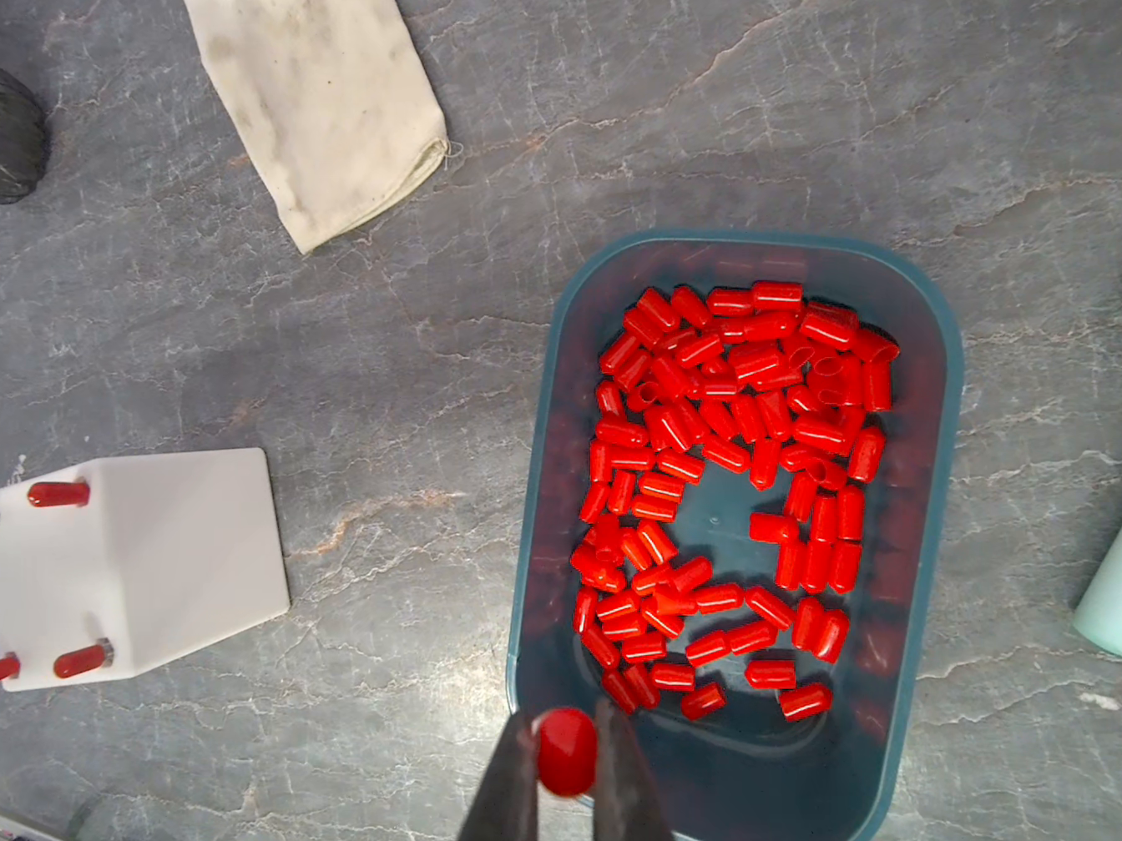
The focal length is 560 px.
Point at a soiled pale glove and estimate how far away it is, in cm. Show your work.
Position in the image: (319, 89)
Endpoints: (223, 104), (406, 28)
Apparent span = sqrt((406 - 223)**2 + (104 - 28)**2) = 198 px
Real span ~ 12.9 cm
Distance from the camera = focal length * real span / apparent span = 560 * 12.9 / 198 = 36.5 cm
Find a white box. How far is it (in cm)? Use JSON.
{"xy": [135, 565], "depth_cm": 30.3}
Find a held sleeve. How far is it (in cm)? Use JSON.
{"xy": [565, 757], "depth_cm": 9.0}
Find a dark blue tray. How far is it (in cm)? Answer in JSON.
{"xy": [916, 565], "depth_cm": 21.4}
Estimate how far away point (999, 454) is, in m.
0.26
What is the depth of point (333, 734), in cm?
38.3
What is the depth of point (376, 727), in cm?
37.3
